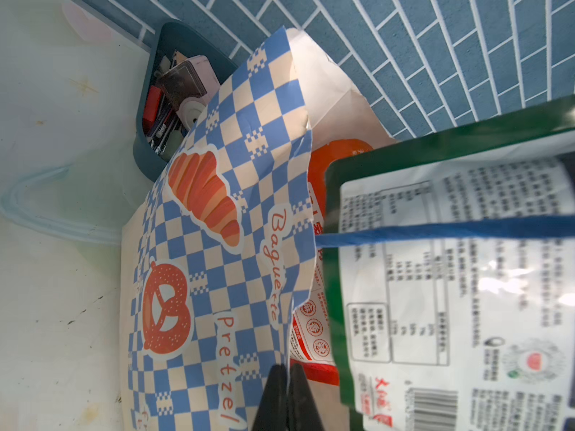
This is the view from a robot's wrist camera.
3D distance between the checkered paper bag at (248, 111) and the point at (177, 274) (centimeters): 10.4
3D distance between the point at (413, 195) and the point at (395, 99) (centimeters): 55.0
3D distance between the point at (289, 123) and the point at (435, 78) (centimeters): 53.2
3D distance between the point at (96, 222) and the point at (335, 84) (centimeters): 28.3
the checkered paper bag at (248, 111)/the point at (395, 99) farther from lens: point at (395, 99)
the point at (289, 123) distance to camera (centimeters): 11.9
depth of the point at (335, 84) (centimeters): 14.4
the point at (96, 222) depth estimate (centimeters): 26.9
